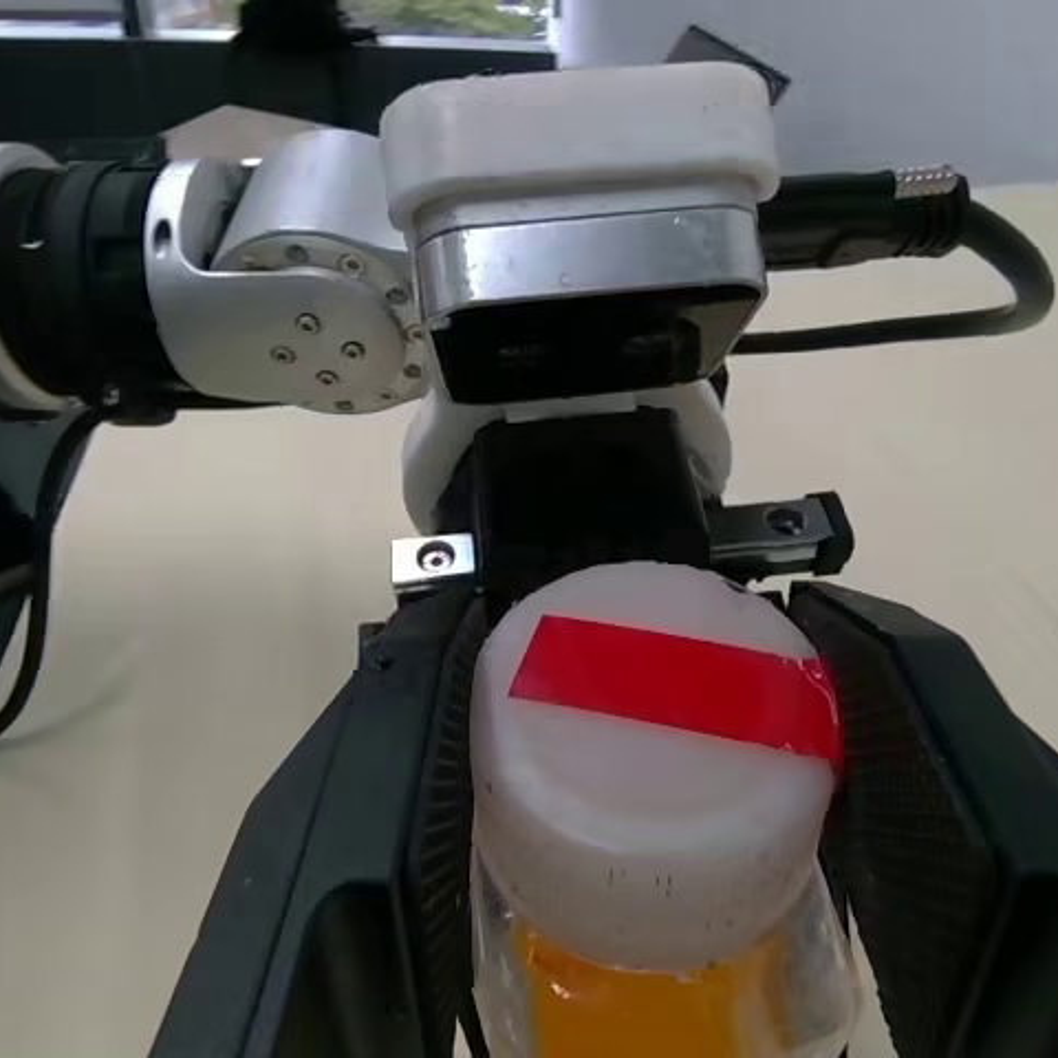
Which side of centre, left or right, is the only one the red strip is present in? Right.
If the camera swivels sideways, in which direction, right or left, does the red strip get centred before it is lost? Right.
